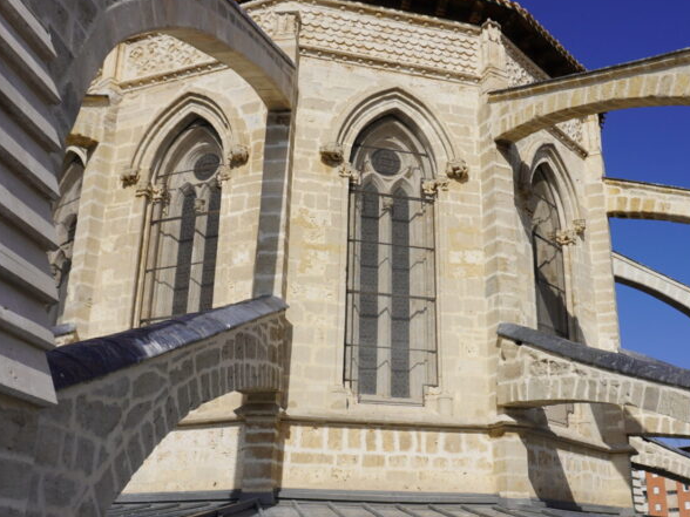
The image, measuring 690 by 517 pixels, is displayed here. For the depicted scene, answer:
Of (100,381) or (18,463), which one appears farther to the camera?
(100,381)

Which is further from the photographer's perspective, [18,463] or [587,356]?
[587,356]

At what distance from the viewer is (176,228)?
399 inches

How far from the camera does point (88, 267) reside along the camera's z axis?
32.9 feet

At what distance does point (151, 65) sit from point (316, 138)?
2715mm

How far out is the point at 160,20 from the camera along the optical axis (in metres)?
6.09

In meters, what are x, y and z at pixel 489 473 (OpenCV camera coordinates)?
(1.65, 2.44, 8.63)

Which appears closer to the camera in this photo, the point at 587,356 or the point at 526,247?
the point at 587,356

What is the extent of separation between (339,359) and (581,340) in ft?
12.4

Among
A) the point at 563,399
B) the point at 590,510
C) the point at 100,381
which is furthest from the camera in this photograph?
the point at 590,510

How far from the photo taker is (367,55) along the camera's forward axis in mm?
10051

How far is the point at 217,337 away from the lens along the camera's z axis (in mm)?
6580

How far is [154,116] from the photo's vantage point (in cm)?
1040

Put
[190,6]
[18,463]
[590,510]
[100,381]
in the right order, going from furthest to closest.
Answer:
[590,510] > [190,6] > [100,381] > [18,463]

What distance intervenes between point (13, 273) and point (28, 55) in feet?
3.94

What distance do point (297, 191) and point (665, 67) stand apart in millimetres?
4310

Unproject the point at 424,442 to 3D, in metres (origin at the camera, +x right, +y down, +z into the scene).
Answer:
(0.89, 2.07, 8.59)

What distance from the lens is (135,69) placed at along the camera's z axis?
10.8 meters

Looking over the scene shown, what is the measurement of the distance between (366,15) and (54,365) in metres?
7.18

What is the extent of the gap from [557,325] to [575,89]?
3289 mm

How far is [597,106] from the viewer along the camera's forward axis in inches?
341

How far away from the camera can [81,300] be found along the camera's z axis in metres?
9.84

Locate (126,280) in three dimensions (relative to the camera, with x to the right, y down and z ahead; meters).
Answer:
(-2.65, 0.28, 9.81)
